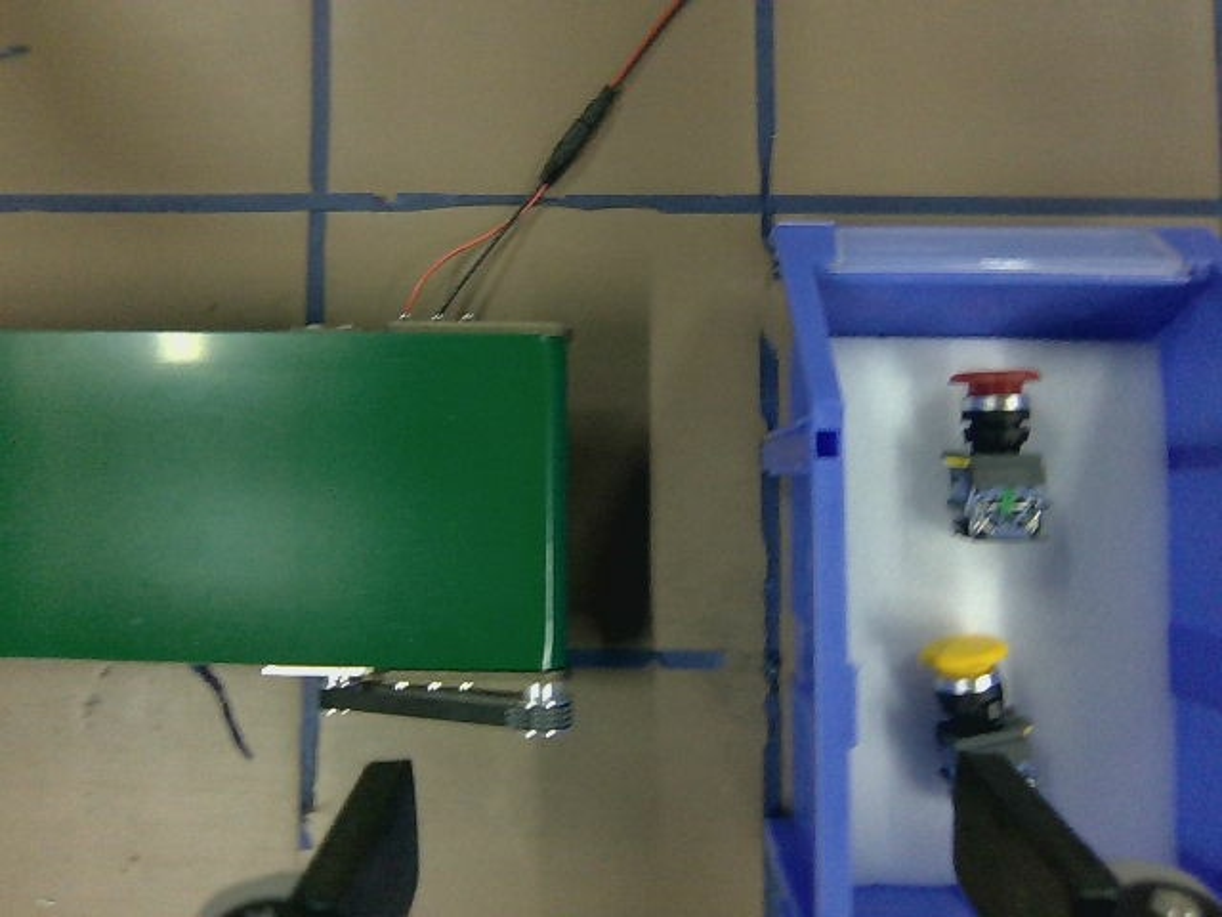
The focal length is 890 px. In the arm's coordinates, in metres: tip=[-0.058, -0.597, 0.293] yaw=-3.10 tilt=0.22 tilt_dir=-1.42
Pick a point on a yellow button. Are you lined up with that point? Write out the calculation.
Yellow button: pixel (974, 654)
Where the gripper would land: (656, 631)
Offset right in the picture ≈ 0.141 m
Offset up in the picture ≈ -0.008 m
Picture right, in the arm's axes = (cos(yaw), sin(yaw)) = (cos(-3.10), sin(-3.10)) = (-0.999, -0.042)
Picture up, in the arm's axes = (-sin(yaw), cos(yaw)) = (0.042, -0.999)
Move = offset right × picture right + offset up × picture up = 0.141 × (-0.999, -0.042) + (-0.008) × (0.042, -0.999) = (-0.141, 0.002) m
Target = tip + move = (-0.058, -0.597) + (-0.141, 0.002) = (-0.199, -0.595) m
Length of the move = √((-0.141)² + 0.002²) = 0.141 m
Lined up (within 0.02 m)? 0.141 ≥ 0.02, so no
